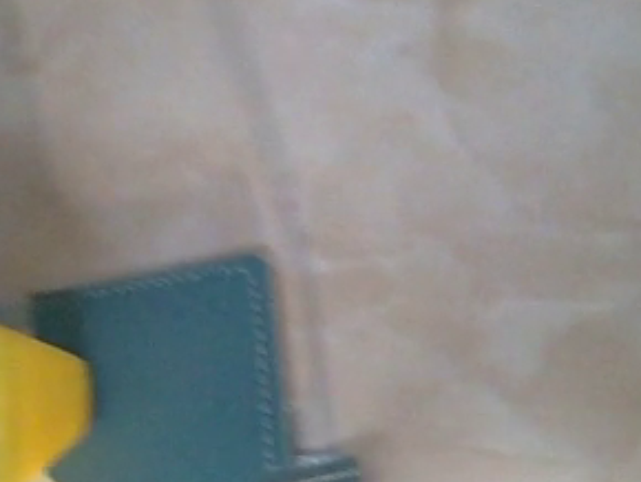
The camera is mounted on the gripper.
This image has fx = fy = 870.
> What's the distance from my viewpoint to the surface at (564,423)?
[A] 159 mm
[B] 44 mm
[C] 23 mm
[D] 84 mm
A
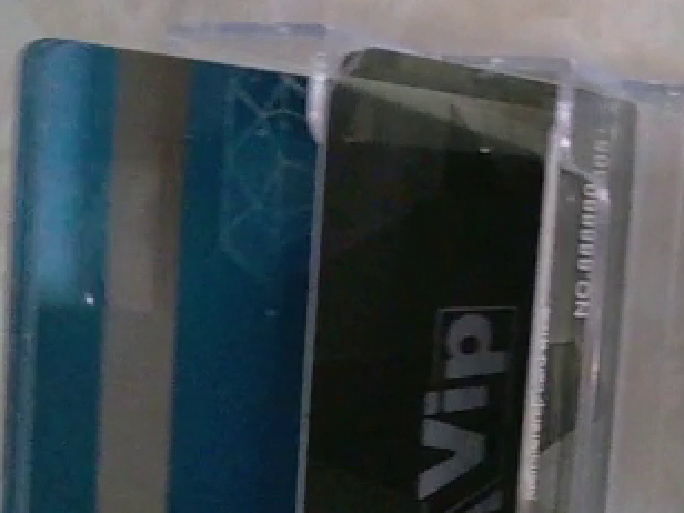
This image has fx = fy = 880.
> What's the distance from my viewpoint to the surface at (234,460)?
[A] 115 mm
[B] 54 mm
A
